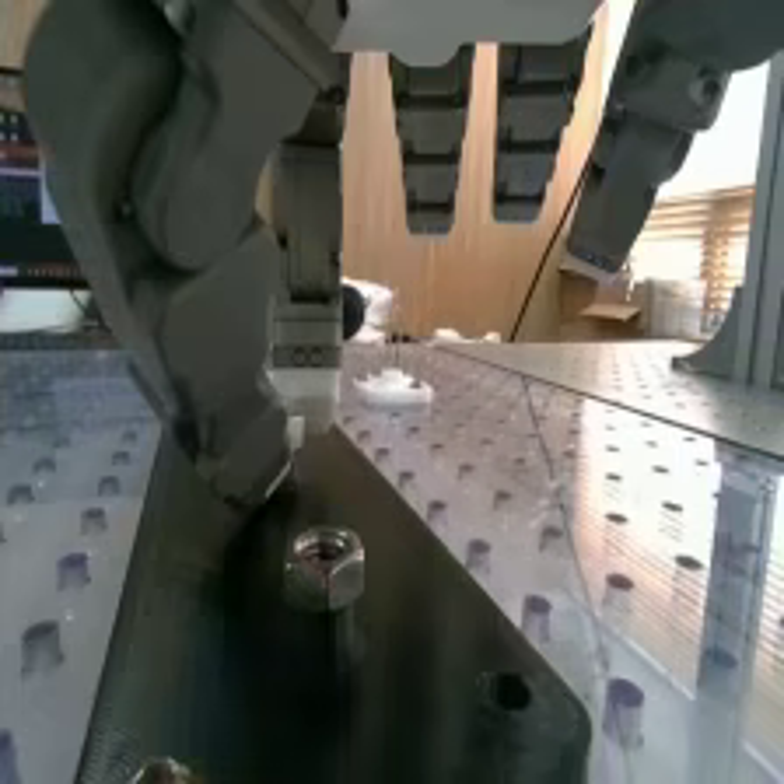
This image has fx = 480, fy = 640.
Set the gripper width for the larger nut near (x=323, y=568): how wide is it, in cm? Roughly 1.2 cm.
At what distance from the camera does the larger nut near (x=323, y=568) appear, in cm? Depth: 7.5 cm.
